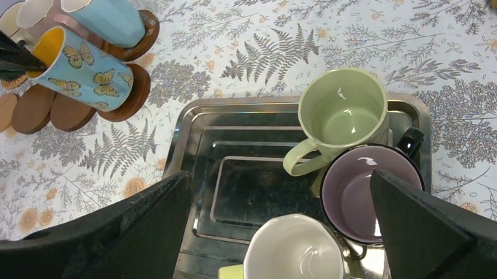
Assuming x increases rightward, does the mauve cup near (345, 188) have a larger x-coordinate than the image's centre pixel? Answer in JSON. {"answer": "yes"}
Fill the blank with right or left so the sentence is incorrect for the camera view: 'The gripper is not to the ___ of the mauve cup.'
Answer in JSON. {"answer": "left"}
